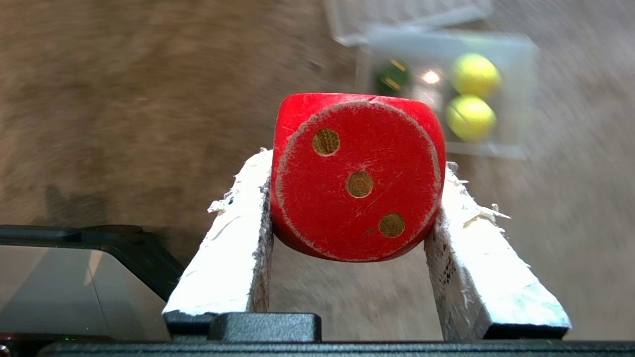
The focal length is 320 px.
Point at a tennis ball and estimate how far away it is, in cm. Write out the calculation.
Location: (470, 118)
Endpoints: (452, 100), (487, 135)
Size in the image = √((487 − 452)² + (135 − 100)²) = 49 px
True size ≈ 8.4 cm
Distance = focal length × true size / size in the image = 320 × 8.4 / 49 = 54.9 cm
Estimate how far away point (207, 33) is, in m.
0.558
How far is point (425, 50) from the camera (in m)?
0.549
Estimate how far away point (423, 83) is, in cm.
55.6
